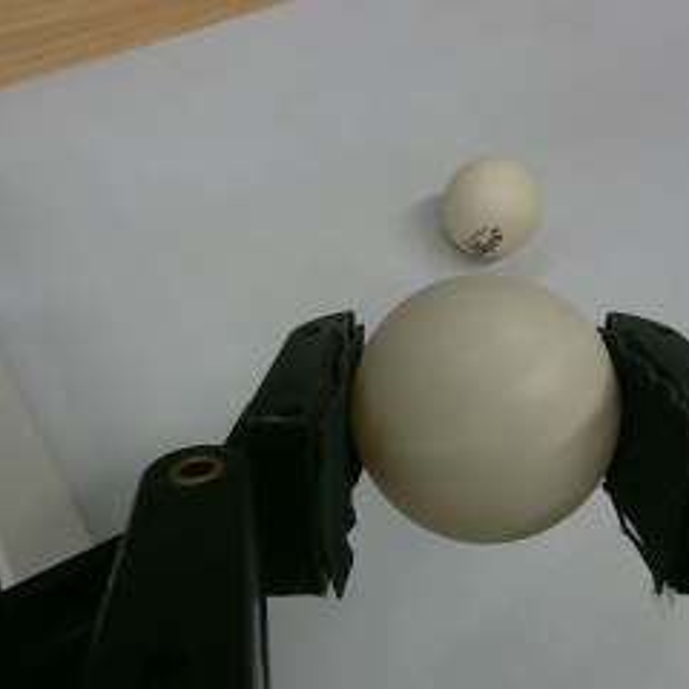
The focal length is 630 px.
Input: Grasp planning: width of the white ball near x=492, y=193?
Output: ~3.9 cm
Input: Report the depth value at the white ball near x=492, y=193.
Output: ~23.8 cm
